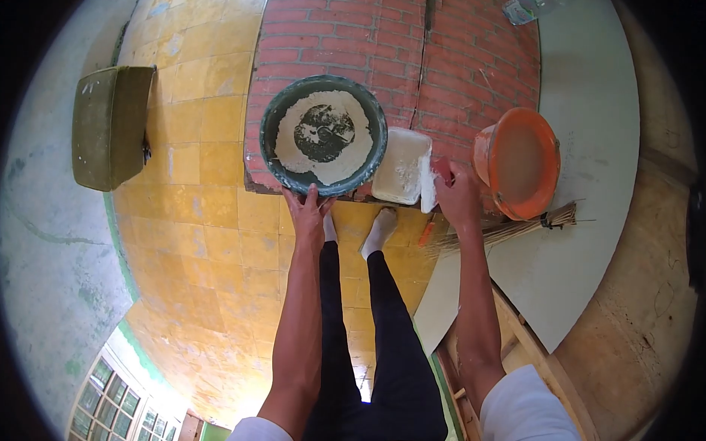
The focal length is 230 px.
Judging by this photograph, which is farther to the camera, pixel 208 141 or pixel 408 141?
pixel 208 141

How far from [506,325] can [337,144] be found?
0.747m

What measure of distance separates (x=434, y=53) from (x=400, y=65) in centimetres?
10.2

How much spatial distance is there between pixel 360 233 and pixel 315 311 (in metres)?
0.693

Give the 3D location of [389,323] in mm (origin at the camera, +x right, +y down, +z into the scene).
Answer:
(109, 303, 629)

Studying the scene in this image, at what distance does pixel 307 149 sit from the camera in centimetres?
50.6

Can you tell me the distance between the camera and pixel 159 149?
30.60 inches

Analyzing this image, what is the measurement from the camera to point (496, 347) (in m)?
0.293

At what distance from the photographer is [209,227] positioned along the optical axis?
96.0cm

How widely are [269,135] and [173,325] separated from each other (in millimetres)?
1659

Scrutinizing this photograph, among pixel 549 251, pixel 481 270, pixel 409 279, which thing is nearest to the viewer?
pixel 481 270

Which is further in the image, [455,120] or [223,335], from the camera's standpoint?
[223,335]

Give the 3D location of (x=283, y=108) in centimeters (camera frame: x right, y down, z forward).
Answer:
(-14.4, -23.7, 42.8)

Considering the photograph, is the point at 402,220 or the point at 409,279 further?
the point at 409,279

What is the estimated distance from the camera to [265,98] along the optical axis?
461 millimetres

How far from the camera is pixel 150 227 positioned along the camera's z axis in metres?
0.907

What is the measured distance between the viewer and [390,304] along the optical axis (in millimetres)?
684

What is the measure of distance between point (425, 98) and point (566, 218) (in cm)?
46.0

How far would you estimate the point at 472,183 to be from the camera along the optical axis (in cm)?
36.6

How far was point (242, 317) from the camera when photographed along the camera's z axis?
3.874 feet

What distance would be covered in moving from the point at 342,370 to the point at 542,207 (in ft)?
2.086

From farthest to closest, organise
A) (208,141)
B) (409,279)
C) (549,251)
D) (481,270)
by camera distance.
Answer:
(409,279) > (208,141) > (549,251) > (481,270)

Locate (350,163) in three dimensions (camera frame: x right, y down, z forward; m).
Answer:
(-0.006, -0.129, 0.514)
